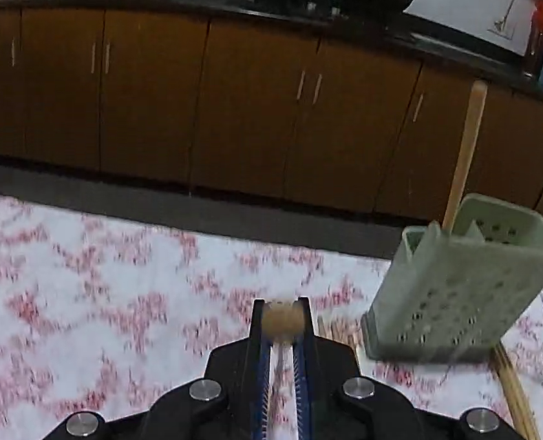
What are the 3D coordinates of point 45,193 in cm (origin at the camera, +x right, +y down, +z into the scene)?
(-92.7, -10.3, 145.0)

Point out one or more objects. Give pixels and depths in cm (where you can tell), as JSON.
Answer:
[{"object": "floral tablecloth", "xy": [56, 307], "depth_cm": 30.4}, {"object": "wooden chopstick", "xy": [283, 322]}, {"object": "pale green perforated utensil holder", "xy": [461, 290], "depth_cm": 27.5}]

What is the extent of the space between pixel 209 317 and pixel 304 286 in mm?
103

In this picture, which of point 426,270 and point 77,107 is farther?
point 77,107

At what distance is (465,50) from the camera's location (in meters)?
1.701

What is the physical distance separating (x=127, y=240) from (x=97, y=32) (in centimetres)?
117.4

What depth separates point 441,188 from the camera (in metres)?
1.579

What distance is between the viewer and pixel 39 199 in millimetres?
1417

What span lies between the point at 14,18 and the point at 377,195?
164.6 cm

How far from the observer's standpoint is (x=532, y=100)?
1.323m

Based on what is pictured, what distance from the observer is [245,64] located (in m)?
1.304

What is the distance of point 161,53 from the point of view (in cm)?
127.7

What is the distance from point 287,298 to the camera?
37.3 cm

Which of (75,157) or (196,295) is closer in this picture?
(196,295)

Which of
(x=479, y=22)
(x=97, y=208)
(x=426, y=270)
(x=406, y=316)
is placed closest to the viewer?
(x=426, y=270)

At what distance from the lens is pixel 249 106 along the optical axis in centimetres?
139.5

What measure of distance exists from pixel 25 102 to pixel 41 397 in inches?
60.07

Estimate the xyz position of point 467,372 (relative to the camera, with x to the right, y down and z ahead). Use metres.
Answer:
(0.185, 0.147, 0.328)
